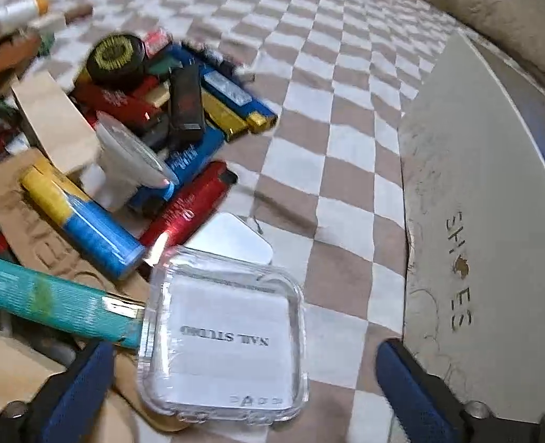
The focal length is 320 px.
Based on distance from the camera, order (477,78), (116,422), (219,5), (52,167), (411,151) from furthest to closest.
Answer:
(219,5), (411,151), (477,78), (52,167), (116,422)

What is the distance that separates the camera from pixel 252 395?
12.2cm

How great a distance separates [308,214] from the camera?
0.195 metres

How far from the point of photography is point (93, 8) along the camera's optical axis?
0.306 metres

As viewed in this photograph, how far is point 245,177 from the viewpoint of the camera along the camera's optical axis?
7.87 inches

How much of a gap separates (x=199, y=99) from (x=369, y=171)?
13.1cm

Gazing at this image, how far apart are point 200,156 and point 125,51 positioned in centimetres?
11.2

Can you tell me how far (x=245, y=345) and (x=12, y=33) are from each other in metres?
0.408

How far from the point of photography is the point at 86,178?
0.480ft

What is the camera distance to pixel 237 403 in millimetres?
117

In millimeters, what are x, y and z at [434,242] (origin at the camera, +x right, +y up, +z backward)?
(94, -10, -172)

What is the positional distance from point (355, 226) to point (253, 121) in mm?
100

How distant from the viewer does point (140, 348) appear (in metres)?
0.113

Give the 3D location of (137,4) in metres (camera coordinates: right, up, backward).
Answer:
(-0.163, 0.283, -0.322)

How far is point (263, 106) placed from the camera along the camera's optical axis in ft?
0.764

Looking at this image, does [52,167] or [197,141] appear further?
[197,141]

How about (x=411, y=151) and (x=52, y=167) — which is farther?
(x=411, y=151)

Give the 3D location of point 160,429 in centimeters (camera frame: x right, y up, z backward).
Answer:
(-4.5, -8.5, -10.9)

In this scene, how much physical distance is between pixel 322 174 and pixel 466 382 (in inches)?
6.11

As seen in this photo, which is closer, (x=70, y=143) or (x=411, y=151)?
(x=70, y=143)

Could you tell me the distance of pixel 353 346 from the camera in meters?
0.157

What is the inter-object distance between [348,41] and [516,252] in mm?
349

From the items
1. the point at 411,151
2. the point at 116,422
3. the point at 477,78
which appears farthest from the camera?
the point at 411,151
